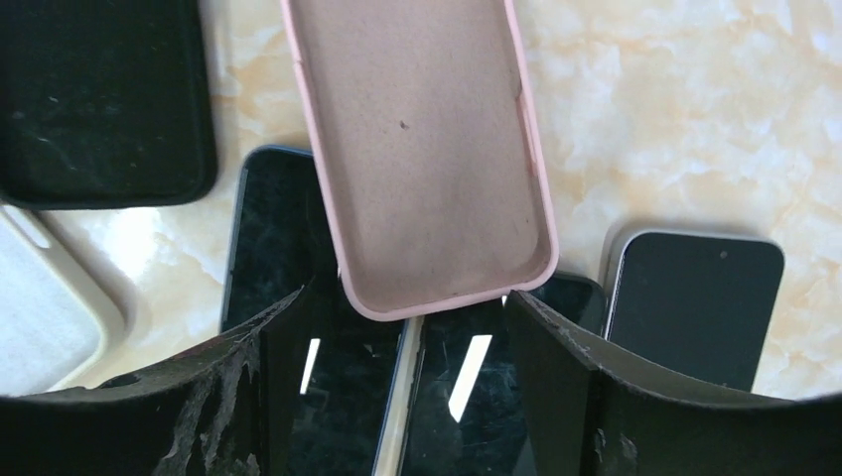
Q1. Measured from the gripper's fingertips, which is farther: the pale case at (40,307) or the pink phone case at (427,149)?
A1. The pale case

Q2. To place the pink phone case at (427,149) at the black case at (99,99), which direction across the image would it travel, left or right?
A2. Left

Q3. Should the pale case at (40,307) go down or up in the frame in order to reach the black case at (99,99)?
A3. Up

